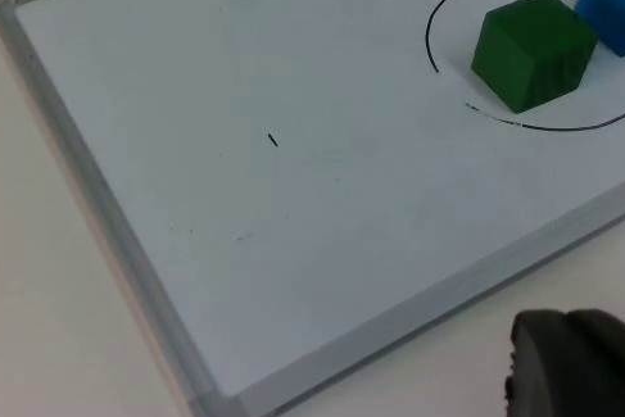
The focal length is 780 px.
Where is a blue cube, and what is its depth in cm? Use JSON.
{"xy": [619, 1], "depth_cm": 51.1}
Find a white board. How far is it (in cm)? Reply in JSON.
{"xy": [299, 253], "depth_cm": 45.1}
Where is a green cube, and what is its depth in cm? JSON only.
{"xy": [534, 53], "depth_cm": 47.6}
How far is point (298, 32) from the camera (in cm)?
57.4
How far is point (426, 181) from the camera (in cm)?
48.0
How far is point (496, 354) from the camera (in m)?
0.41
